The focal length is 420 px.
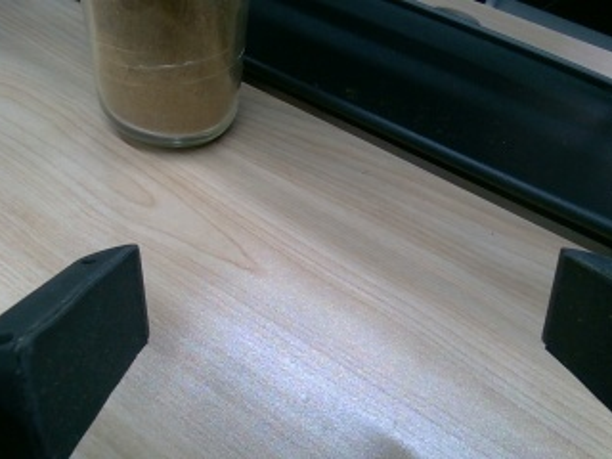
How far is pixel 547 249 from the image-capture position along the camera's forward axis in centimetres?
21.6

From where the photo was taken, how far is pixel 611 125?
0.308 m

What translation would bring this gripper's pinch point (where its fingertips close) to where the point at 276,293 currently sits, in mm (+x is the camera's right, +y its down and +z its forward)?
(-21, 19, 54)

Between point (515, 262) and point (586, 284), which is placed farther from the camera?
point (515, 262)

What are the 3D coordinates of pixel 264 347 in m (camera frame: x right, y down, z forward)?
(-0.015, 0.042, 0.149)

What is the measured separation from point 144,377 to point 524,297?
0.164 meters

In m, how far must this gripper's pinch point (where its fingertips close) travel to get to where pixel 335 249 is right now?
0.076

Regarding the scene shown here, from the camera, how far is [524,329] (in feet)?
0.583

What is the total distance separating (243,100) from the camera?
0.843 ft

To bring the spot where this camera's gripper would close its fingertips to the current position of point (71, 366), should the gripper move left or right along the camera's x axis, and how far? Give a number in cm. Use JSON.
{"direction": "left", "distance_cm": 4.7}

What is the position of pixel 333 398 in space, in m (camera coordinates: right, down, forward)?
(0.009, 0.058, 0.142)

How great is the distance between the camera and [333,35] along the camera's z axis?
322mm

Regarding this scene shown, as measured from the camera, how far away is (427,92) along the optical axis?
0.283m

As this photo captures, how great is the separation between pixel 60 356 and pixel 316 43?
0.959ft

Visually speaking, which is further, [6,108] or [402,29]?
[402,29]

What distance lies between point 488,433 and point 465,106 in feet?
0.694

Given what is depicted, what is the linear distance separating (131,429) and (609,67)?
0.564 m

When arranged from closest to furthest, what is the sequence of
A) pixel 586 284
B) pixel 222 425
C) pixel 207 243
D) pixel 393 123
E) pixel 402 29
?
pixel 586 284 → pixel 222 425 → pixel 207 243 → pixel 393 123 → pixel 402 29

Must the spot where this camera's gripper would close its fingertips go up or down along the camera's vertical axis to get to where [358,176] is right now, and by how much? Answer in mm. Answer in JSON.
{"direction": "up", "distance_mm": 35}

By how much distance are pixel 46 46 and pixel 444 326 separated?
281mm

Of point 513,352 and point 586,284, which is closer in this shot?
point 586,284

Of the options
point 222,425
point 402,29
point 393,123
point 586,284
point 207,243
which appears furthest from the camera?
point 402,29

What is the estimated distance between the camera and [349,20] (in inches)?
13.85

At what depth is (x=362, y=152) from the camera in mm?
243

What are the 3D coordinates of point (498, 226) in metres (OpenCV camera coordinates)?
(0.103, -0.002, 0.221)

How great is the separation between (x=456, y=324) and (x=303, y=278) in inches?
2.62

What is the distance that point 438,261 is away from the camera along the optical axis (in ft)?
0.644
